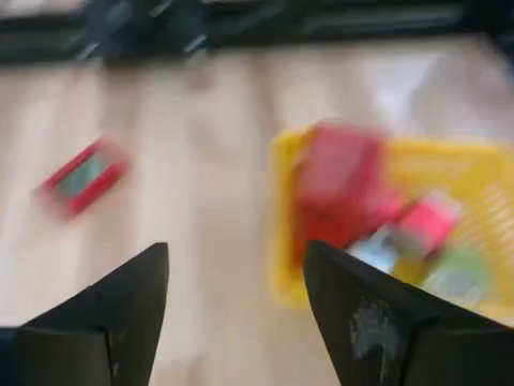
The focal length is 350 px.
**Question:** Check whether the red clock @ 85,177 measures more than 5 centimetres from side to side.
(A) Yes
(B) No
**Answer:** B

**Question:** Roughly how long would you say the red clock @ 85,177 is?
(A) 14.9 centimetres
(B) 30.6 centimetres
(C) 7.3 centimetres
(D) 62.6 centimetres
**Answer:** C

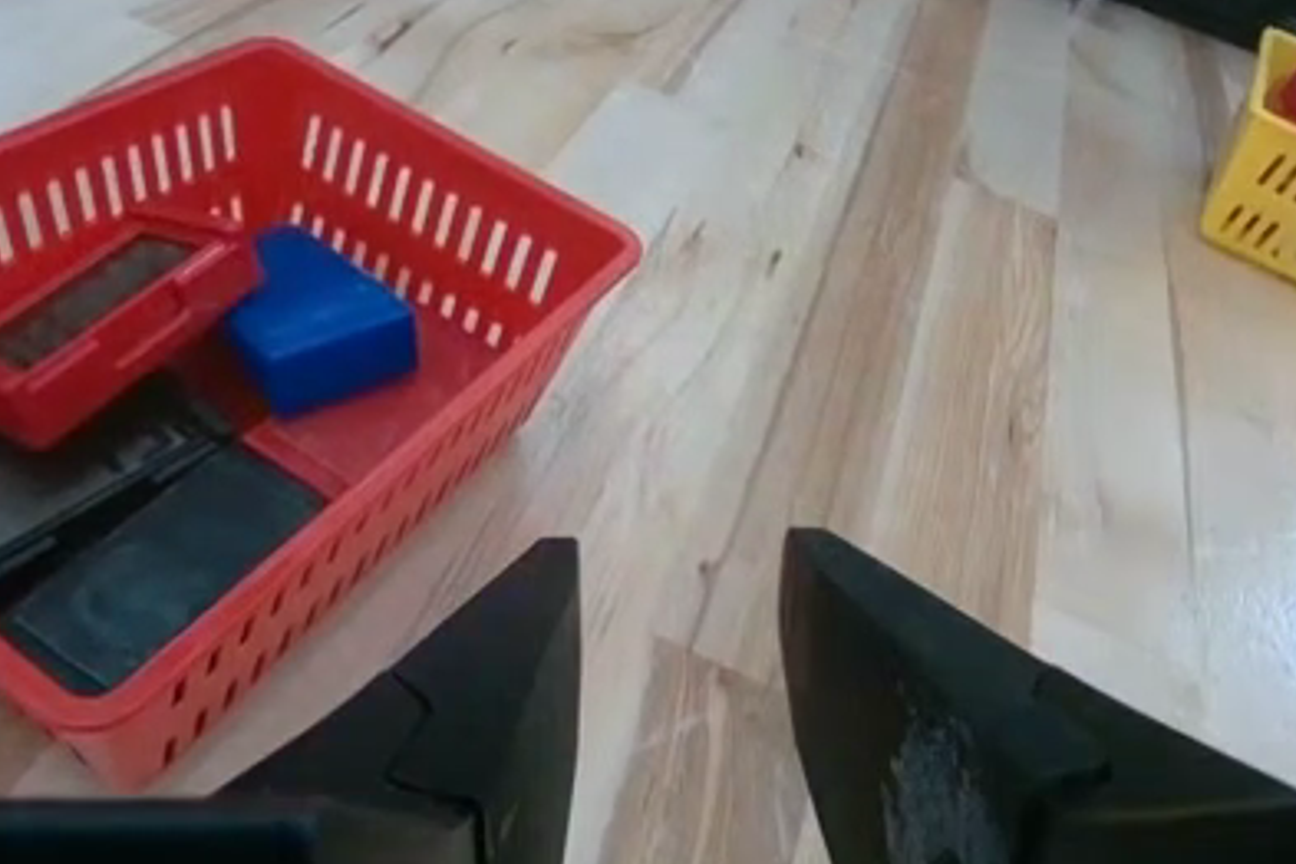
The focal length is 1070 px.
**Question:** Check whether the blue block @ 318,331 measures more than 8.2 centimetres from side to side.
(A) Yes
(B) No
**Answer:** B

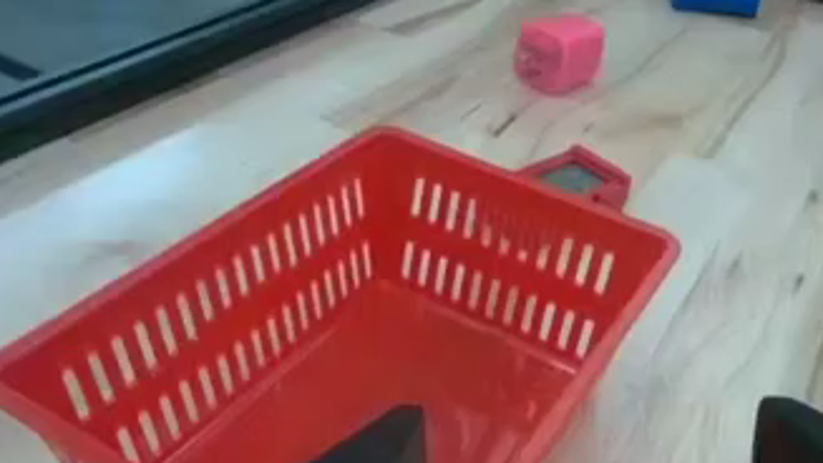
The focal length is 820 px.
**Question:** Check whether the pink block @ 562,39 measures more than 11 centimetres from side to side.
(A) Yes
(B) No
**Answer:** B

